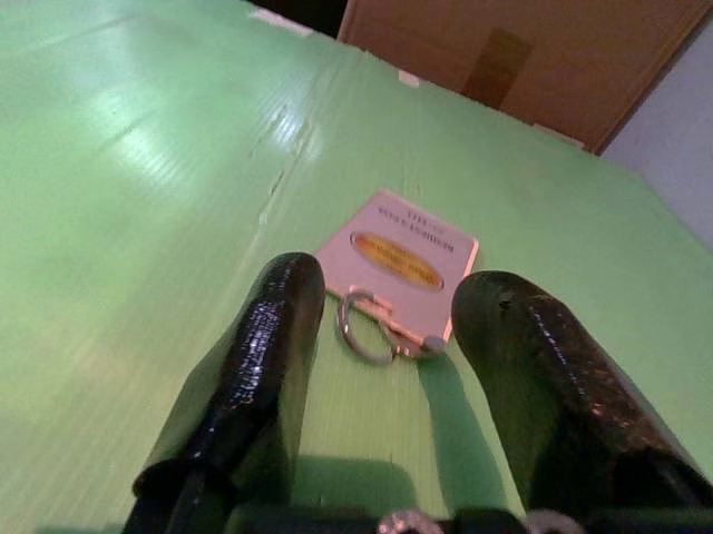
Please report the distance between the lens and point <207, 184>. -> 17.6 cm
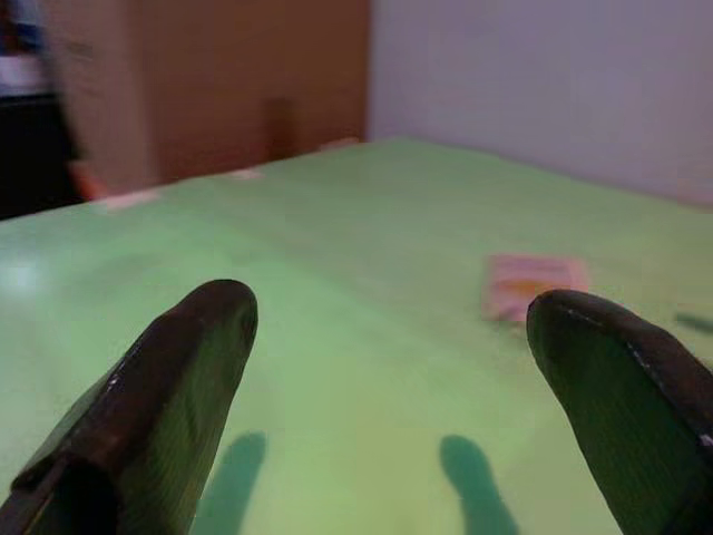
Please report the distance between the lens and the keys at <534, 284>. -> 27.9 cm
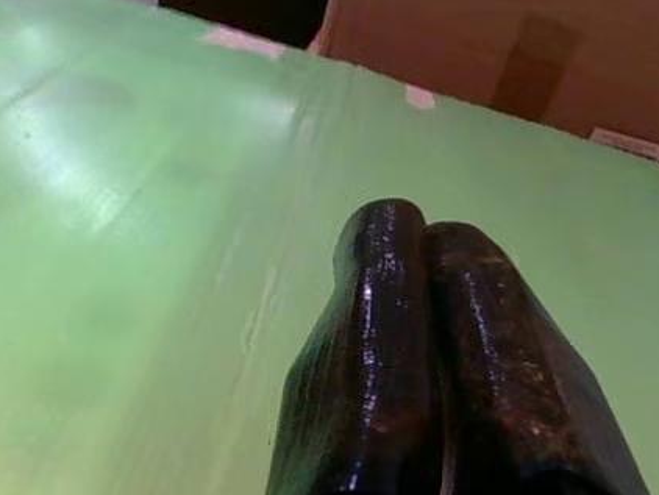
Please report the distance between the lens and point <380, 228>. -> 8.4 cm
